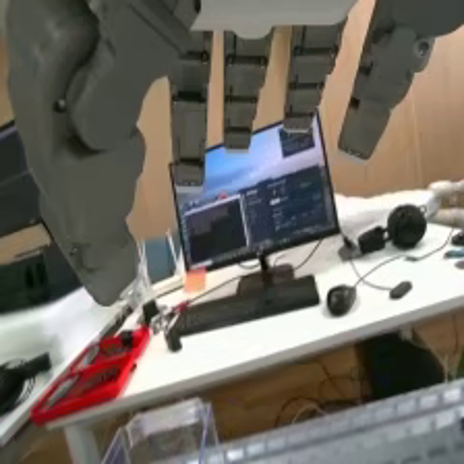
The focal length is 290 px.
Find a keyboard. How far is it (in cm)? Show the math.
Location: (293, 295)
Edge pixels: (174, 325), (314, 290)
Apparent span = √((314 - 174)² + (325 - 290)²) = 144 px
Actual span ≈ 42.4 cm
Depth = focal length · actual span / apparent span = 290 · 42.4 / 144 = 85.4 cm
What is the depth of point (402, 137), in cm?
234.4
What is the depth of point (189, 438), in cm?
30.5
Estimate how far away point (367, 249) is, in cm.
92.7
